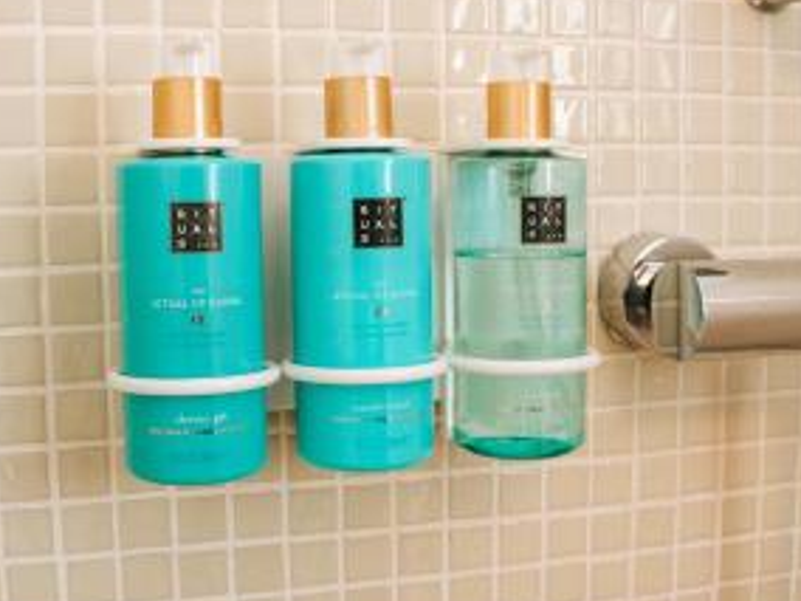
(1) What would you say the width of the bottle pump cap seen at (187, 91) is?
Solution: 1.2 inches
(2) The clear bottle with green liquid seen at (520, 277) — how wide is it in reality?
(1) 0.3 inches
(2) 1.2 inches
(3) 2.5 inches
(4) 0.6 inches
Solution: 3
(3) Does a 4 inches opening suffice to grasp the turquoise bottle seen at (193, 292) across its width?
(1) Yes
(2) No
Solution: 1
